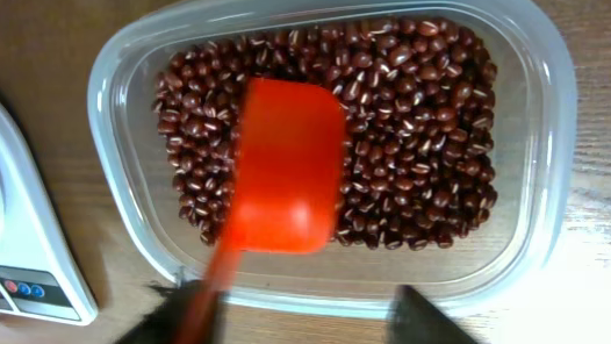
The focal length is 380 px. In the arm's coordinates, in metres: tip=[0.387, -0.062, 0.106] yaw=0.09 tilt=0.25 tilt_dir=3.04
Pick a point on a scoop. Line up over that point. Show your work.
Scoop: at (281, 216)
Where the gripper would land: (344, 185)
Gap right in the image ≈ -0.014 m
Gap up in the image ≈ 0.007 m (as if seen from straight overhead; perspective puts the point's pixel below the landing spot)
Image right, in the arm's axes = (cos(yaw), sin(yaw)) = (cos(0.09), sin(0.09)) = (0.996, 0.090)
Image up, in the arm's axes = (-sin(yaw), cos(yaw)) = (-0.090, 0.996)
Move = gap right × image right + gap up × image up = -0.014 × (0.996, 0.090) + 0.007 × (-0.090, 0.996) = (-0.015, 0.006) m
Target = tip + move = (0.387, -0.062) + (-0.015, 0.006) = (0.372, -0.056) m
Length of the move = √((-0.015)² + 0.006²) = 0.016 m
Lined up before moving (within 0.02 m)? 0.016 < 0.02, so yes
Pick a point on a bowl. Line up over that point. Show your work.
Bowl: at (338, 281)
Where the gripper would land: (344, 185)
Gap right in the image ≈ 0.002 m
Gap up in the image ≈ -0.033 m
Image right, in the arm's axes = (cos(yaw), sin(yaw)) = (cos(0.09), sin(0.09)) = (0.996, 0.090)
Image up, in the arm's axes = (-sin(yaw), cos(yaw)) = (-0.090, 0.996)
Move = gap right × image right + gap up × image up = 0.002 × (0.996, 0.090) + (-0.033) × (-0.090, 0.996) = (0.005, -0.033) m
Target = tip + move = (0.387, -0.062) + (0.005, -0.033) = (0.392, -0.095) m
Length of the move = √(0.005² + (-0.033)²) = 0.033 m
Lined up before moving (within 0.02 m)? 0.033 ≥ 0.02, so no
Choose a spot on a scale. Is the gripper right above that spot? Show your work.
Scale: at (6, 267)
Where the gripper would land: (344, 185)
Gap right in the image ≈ -0.258 m
Gap up in the image ≈ -0.111 m
Image right, in the arm's axes = (cos(yaw), sin(yaw)) = (cos(0.09), sin(0.09)) = (0.996, 0.090)
Image up, in the arm's axes = (-sin(yaw), cos(yaw)) = (-0.090, 0.996)
Move = gap right × image right + gap up × image up = -0.258 × (0.996, 0.090) + (-0.111) × (-0.090, 0.996) = (-0.247, -0.134) m
Target = tip + move = (0.387, -0.062) + (-0.247, -0.134) = (0.140, -0.196) m
Length of the move = √((-0.247)² + (-0.134)²) = 0.281 m
Lined up (within 0.02 m)? 0.281 ≥ 0.02, so no
